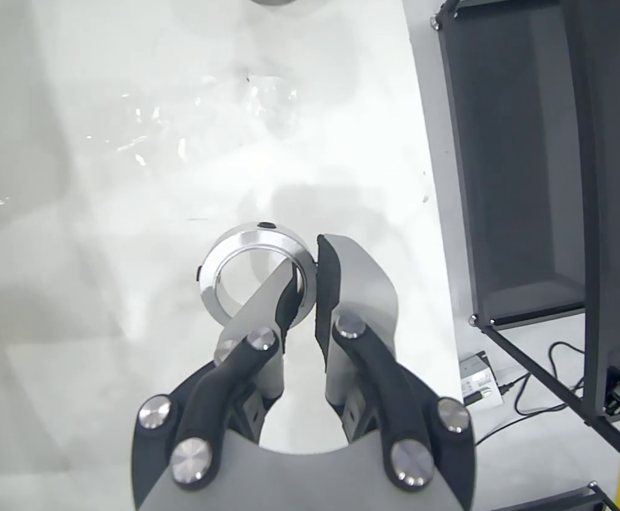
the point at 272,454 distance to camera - 0.060 meters
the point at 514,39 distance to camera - 0.638 meters
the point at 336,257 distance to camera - 0.109 meters
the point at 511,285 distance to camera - 0.744 meters
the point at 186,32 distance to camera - 0.156 meters
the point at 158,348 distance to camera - 0.198 meters
